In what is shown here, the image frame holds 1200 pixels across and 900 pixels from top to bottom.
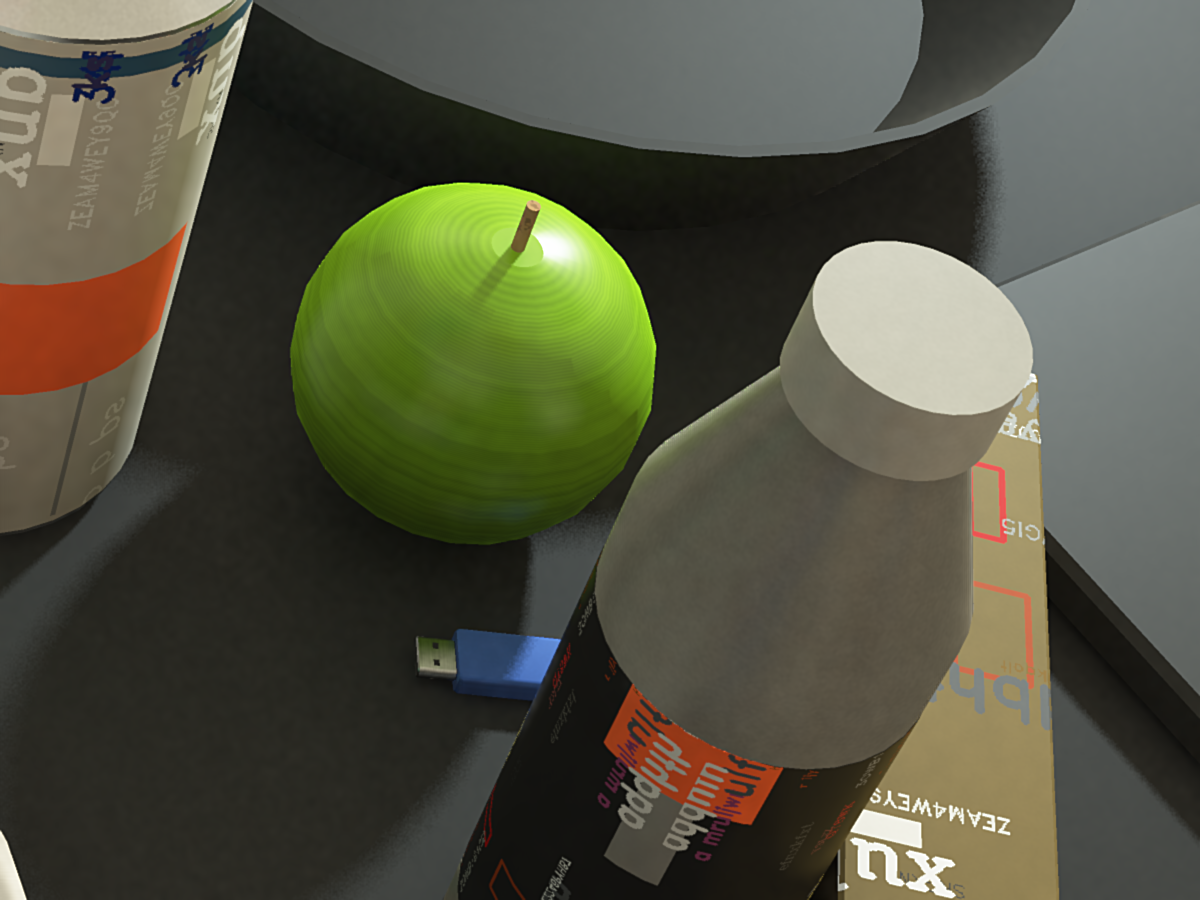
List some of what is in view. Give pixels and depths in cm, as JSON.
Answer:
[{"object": "bottle", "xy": [767, 607], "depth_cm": 40.4}]

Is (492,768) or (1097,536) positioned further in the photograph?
(1097,536)

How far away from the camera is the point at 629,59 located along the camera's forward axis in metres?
0.651

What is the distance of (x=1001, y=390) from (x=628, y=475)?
19.4 centimetres

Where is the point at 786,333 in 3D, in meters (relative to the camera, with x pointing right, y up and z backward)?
(0.037, 0.023, -0.615)

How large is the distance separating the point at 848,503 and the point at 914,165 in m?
0.276

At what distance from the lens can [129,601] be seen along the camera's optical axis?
20.64 inches

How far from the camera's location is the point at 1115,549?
0.584m

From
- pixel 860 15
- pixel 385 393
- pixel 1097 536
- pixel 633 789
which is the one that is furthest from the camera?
pixel 860 15

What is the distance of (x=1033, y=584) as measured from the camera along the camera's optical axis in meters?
0.519

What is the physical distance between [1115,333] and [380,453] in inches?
7.06

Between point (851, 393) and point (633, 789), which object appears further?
point (633, 789)

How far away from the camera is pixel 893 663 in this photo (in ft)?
1.347

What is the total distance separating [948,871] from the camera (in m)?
0.473

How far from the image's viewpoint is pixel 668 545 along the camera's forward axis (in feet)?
1.351

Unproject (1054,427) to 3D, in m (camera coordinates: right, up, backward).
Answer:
(0.089, 0.004, -0.602)

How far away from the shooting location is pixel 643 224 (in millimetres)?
618

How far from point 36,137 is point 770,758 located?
14.1 cm
